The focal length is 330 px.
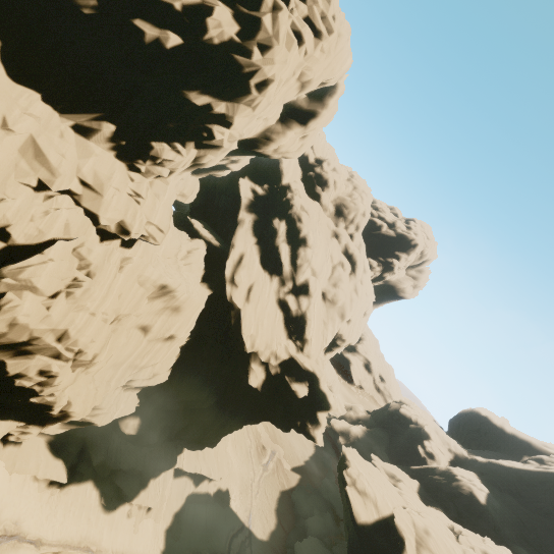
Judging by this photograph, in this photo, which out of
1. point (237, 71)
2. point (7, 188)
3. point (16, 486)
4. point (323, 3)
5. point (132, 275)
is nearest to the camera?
point (7, 188)

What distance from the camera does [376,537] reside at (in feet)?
114

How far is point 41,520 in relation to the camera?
76.4ft

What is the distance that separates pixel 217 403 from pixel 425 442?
5101 cm

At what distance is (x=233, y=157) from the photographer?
2985 centimetres

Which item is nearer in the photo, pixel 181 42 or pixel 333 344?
pixel 181 42

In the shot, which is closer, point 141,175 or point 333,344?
point 141,175

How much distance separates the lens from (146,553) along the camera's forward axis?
30.2 m

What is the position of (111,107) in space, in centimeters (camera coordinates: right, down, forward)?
(-886, -904, 1744)

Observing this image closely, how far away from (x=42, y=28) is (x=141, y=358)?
20938 millimetres

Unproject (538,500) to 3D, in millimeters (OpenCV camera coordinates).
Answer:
(44360, 38076, 55623)

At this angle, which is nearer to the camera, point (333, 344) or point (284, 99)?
point (284, 99)

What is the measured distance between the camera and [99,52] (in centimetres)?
1621

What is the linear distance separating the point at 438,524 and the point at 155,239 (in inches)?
1863

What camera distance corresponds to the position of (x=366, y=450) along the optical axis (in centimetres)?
6585

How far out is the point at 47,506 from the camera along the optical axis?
24.3 m

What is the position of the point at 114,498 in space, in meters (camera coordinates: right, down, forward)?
(-14.92, 20.35, 28.90)

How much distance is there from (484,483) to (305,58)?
7108cm

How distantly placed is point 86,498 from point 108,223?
24.9m

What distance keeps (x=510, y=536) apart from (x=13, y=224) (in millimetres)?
72144

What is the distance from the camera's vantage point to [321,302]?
1558 inches

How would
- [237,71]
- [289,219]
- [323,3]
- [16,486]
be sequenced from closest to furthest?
[237,71]
[323,3]
[16,486]
[289,219]

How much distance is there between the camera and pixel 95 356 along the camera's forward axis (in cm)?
1912
